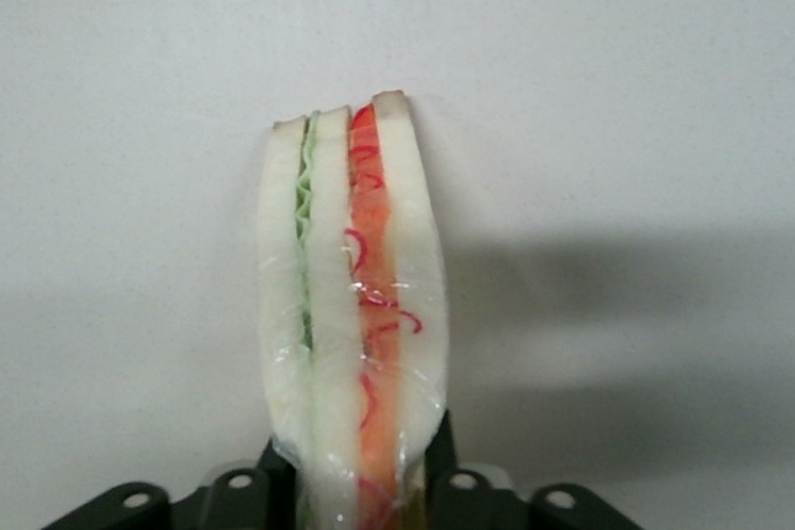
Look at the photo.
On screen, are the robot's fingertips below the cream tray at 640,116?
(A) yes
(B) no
A
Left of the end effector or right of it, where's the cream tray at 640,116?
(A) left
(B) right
B
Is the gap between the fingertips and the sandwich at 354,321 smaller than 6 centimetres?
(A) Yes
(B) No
A
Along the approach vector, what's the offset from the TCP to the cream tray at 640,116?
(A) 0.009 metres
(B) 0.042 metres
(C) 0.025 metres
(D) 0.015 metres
B
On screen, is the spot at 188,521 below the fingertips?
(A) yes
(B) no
A
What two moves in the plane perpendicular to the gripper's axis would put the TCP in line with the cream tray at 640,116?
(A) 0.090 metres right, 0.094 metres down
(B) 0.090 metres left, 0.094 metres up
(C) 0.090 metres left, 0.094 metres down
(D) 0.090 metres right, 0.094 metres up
D
